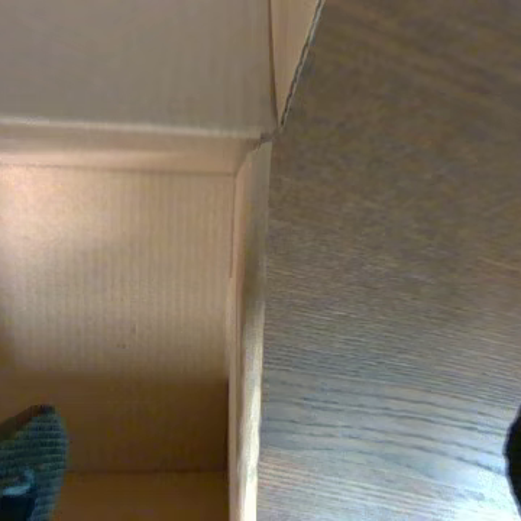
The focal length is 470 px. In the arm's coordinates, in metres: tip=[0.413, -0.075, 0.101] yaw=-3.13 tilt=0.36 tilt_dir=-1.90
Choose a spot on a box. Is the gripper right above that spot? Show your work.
Box: pixel (52, 128)
Spot straight below the gripper: (258, 309)
Offset right in the image ≈ -0.050 m
Offset up in the image ≈ 0.062 m
Image right, in the arm's axes = (cos(yaw), sin(yaw)) = (cos(-3.13), sin(-3.13)) = (-1.000, -0.012)
Image up, in the arm's axes = (-sin(yaw), cos(yaw)) = (0.012, -1.000)
Move = offset right × image right + offset up × image up = -0.050 × (-1.000, -0.012) + 0.062 × (0.012, -1.000) = (0.051, -0.061) m
Target = tip + move = (0.413, -0.075) + (0.051, -0.061) = (0.464, -0.136) m
Length of the move = √(0.051² + (-0.061)²) = 0.080 m
Lined up (within 0.02 m)? 0.080 ≥ 0.02, so no
